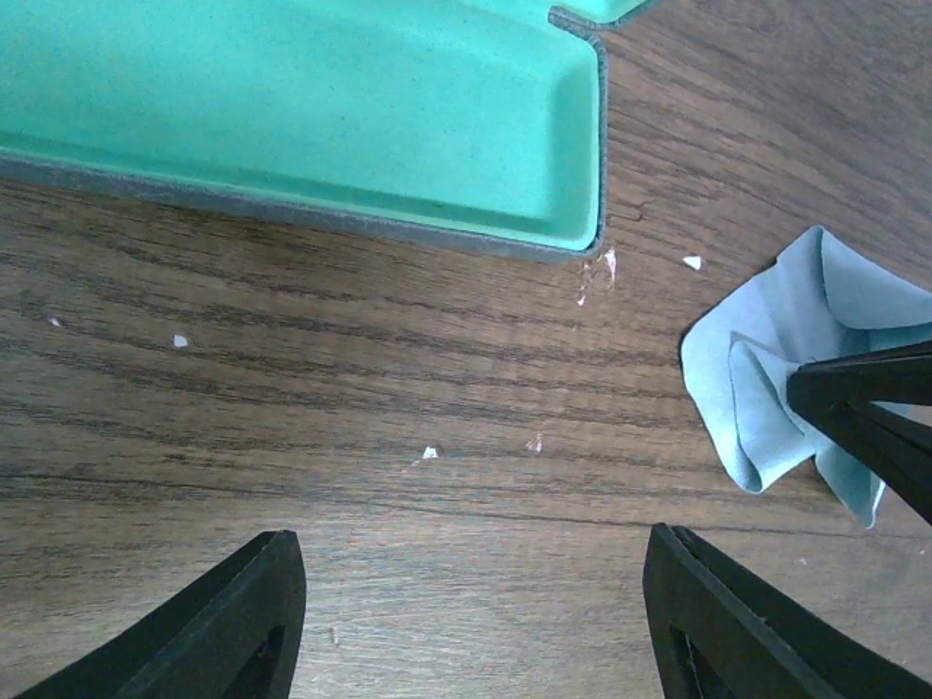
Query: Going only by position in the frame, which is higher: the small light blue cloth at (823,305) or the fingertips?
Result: The small light blue cloth at (823,305) is higher in the frame.
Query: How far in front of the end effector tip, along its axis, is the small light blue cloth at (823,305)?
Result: 0.146 m ahead.
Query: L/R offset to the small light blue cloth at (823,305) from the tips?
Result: Best guess: 0.142 m to the right.
